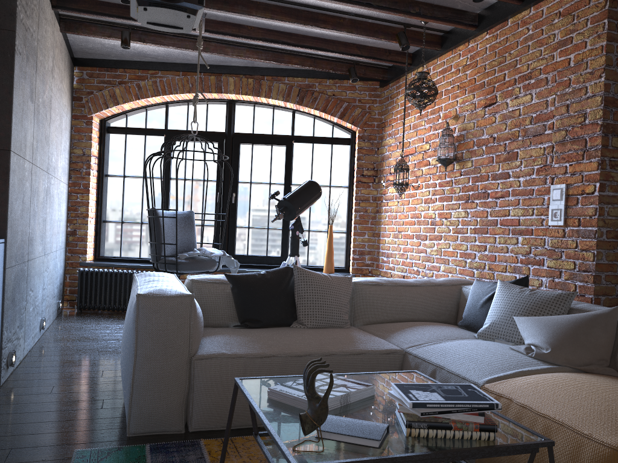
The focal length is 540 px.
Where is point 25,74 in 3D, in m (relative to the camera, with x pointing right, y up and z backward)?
(-1.76, 1.00, -3.32)

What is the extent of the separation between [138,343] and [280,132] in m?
42.2

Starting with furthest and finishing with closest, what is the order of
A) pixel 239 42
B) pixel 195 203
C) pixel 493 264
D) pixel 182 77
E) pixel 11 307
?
pixel 195 203 > pixel 182 77 > pixel 239 42 > pixel 493 264 > pixel 11 307

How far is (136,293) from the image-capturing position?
2.65 m

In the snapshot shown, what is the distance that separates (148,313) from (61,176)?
11.0ft

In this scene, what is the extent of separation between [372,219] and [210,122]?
129 feet

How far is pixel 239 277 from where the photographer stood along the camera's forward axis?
123 inches

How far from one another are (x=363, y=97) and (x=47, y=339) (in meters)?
3.90

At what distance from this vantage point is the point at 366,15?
431 centimetres

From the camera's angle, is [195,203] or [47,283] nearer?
[47,283]

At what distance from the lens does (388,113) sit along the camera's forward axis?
569 cm

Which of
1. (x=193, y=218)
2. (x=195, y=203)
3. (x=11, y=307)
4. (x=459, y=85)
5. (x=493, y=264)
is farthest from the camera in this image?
(x=195, y=203)

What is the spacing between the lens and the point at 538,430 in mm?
1879

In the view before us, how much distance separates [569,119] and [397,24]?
1755 mm

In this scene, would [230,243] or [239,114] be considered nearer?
[230,243]

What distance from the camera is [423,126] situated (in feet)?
16.4

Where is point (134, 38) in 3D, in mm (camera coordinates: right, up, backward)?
(-1574, 1780, -4839)

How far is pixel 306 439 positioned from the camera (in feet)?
4.67

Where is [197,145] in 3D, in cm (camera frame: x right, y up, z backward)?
(-894, 718, -4296)

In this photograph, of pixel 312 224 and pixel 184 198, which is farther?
pixel 312 224

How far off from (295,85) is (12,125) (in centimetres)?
337

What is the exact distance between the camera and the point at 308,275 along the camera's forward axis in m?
3.19

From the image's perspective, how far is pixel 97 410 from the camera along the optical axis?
2.72 meters
